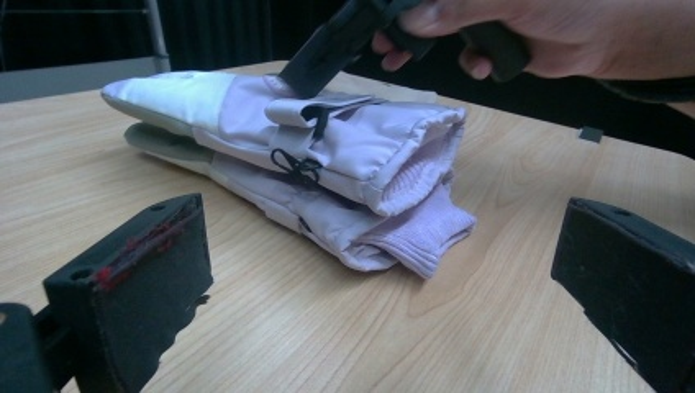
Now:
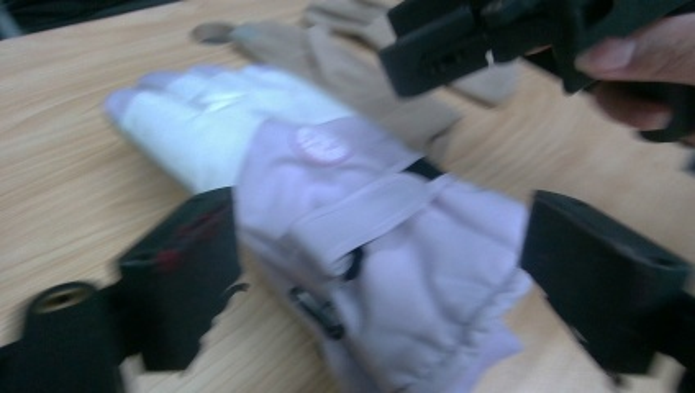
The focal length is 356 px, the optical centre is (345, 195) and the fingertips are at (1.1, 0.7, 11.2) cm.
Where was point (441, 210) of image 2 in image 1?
[382, 105]
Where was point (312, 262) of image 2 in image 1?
[286, 121]
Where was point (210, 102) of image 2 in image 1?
[193, 75]
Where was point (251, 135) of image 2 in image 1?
[230, 80]
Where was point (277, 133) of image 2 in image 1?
[250, 79]
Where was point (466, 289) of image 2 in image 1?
[406, 122]
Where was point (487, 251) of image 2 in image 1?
[416, 109]
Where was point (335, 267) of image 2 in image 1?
[304, 119]
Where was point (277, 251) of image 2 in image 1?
[259, 143]
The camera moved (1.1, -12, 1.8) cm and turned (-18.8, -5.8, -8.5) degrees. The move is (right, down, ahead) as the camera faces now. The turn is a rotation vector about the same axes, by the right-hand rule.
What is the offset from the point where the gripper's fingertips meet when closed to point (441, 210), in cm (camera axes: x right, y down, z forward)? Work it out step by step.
Match in image 1: (382, 105)
Lens distortion: small
With the camera's turn undone = (382, 105) rotated by (18.8, 5.8, 8.5) degrees = (453, -28)
Shift in y = -28 - 210 = -238 px
Pixels from centre = -28 - 195 = -223 px
Depth = (focal length * move down - pixels from centre * move ahead) / shift = (356 * (-12) - (-223) * 1.8) / (-238) = (-4272 - (-401.4)) / (-238) = -3870.6 / (-238) = 16.3 cm
Right of the camera = (x - centre x) * depth / focal length = (441 - 345) * 16.3 / 356 = 4.4 cm
Down from the camera = (y - centre y) * depth / focal length = (210 - 195) * 16.3 / 356 = 0.7 cm
From the fingertips = (right, down, depth) - fingertips = (4.4, 0.7, 16.3) - (1.1, 0.7, 11.2) = (3.3, 0.0, 5.1) cm
Between the fingers? no
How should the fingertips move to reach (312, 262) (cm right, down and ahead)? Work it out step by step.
Match in image 1: (286, 121)
Lens distortion: small
With the camera's turn undone = (286, 121) rotated by (18.8, 5.8, 8.5) degrees = (340, -20)
Shift in y = -20 - 262 = -282 px
Pixels from centre = -20 - 195 = -215 px
Depth = (focal length * move down - pixels from centre * move ahead) / shift = (356 * (-12) - (-215) * 1.8) / (-282) = (-4272 - (-387)) / (-282) = -3885 / (-282) = 13.8 cm
Right of the camera = (x - centre x) * depth / focal length = (312 - 345) * 13.8 / 356 = -1.3 cm
Down from the camera = (y - centre y) * depth / focal length = (262 - 195) * 13.8 / 356 = 2.6 cm
From the fingertips = (right, down, depth) - fingertips = (-1.3, 2.6, 13.8) - (1.1, 0.7, 11.2) = (-2.4, 1.9, 2.6) cm
Between the fingers? no
